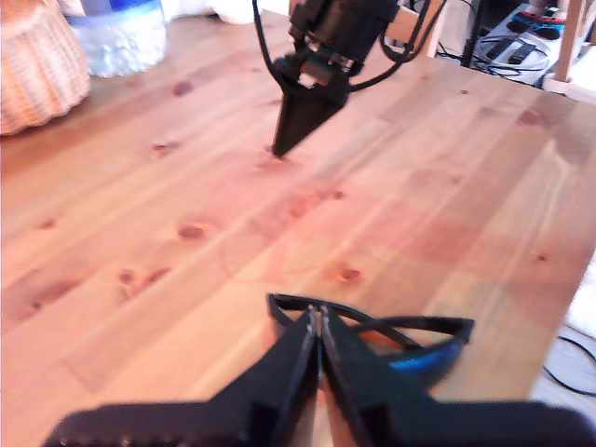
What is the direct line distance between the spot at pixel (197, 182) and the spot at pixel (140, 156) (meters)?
0.086 meters
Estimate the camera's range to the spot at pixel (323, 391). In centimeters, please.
28.4 centimeters
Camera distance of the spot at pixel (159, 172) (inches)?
17.9 inches
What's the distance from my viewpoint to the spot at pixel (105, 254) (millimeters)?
373 millimeters
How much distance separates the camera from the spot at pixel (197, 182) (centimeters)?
44.4 centimeters
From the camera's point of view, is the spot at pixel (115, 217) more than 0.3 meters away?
yes
